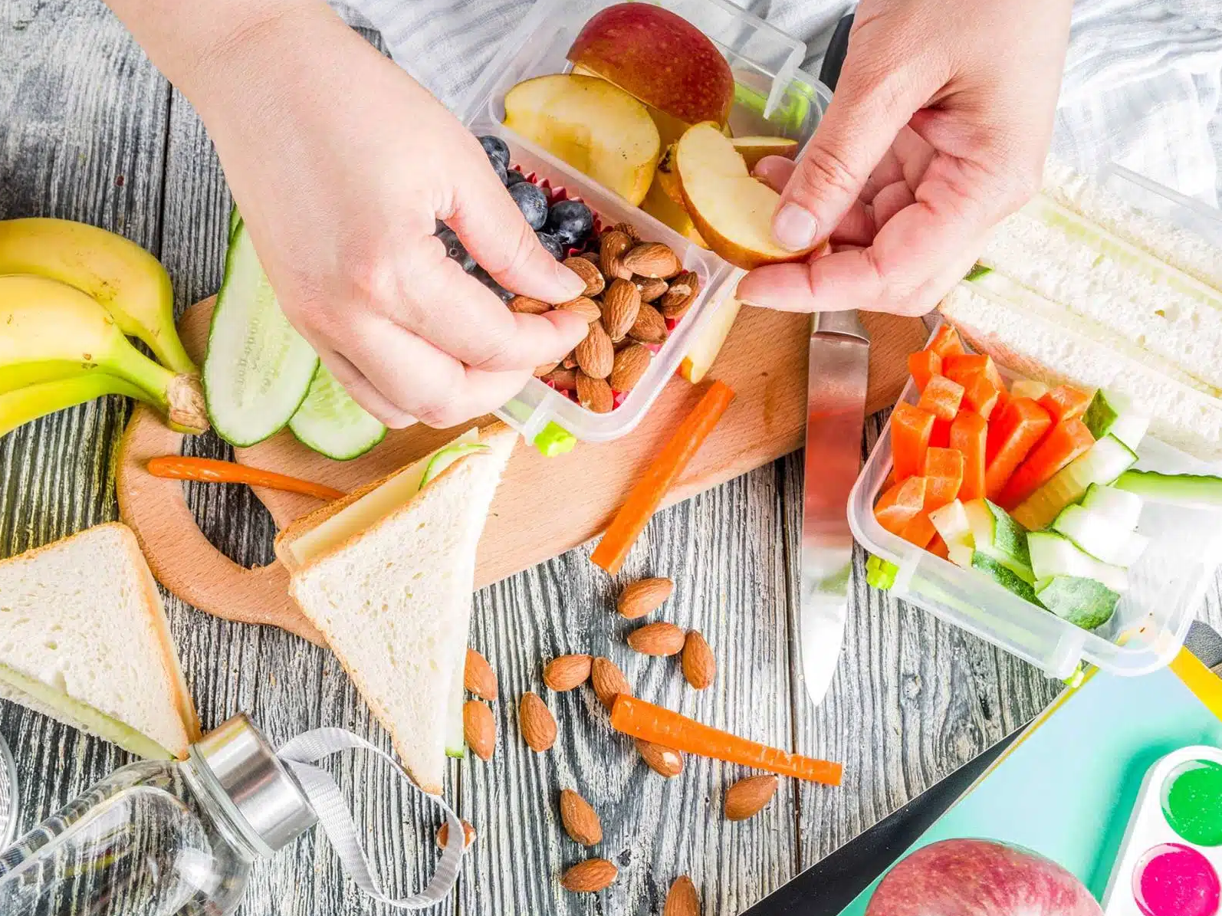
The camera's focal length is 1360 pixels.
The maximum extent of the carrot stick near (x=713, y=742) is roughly 10 centimeters.
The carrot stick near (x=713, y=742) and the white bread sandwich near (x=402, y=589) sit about 15 centimeters from each other.
